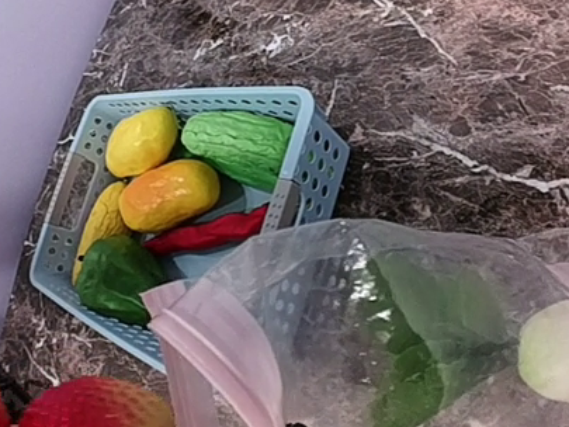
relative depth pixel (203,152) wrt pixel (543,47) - 6.7 centimetres
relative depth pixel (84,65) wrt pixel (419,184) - 41.7 centimetres
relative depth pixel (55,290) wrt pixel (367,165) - 6.4 centimetres
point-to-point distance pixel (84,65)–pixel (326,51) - 51.6 centimetres
